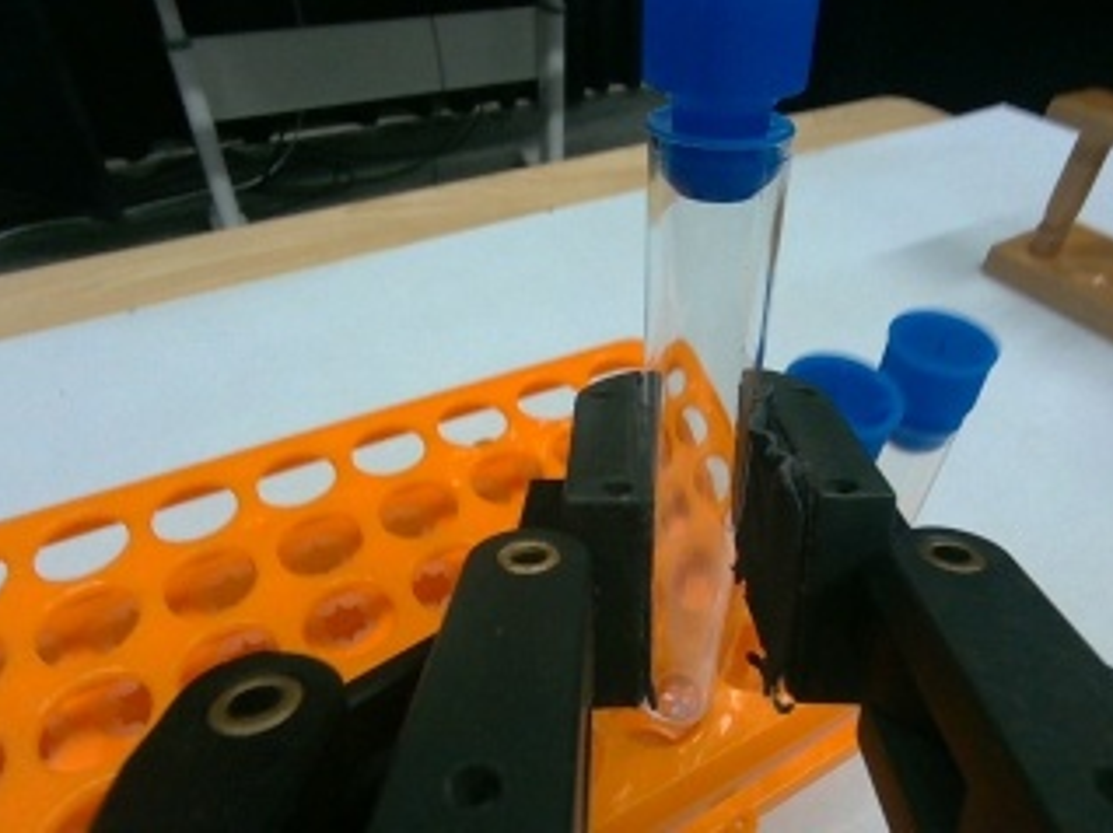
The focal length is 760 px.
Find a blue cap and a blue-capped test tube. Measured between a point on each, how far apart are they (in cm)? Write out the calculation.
Blue cap: pixel (939, 355), depth ≈ 11.4 cm
Blue-capped test tube: pixel (708, 141), depth ≈ 6.2 cm
Difference across the image ≈ 4.3 cm
Depth difference = 11.4 - 6.2 = 5.2 cm
Straight-line distance = √(difference across the image² + depth difference²) = √(4.3² + 5.2²) = 6.7 cm
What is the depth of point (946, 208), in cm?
43.5
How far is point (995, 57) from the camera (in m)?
1.108
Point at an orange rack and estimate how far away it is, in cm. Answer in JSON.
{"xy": [292, 544], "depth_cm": 17.0}
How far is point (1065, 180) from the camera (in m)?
0.343
